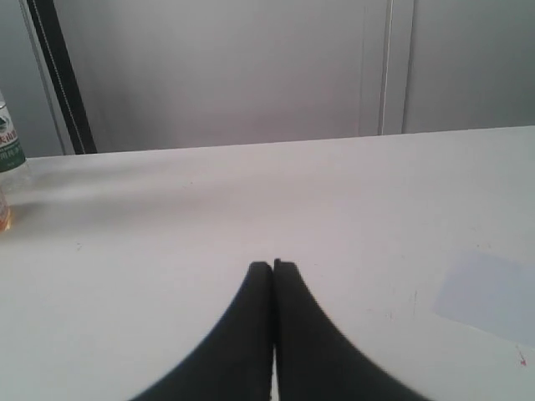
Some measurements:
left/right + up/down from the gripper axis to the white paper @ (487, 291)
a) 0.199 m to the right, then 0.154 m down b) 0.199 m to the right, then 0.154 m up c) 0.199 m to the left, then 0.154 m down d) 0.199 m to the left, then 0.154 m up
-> a
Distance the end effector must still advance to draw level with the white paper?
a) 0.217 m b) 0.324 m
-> a
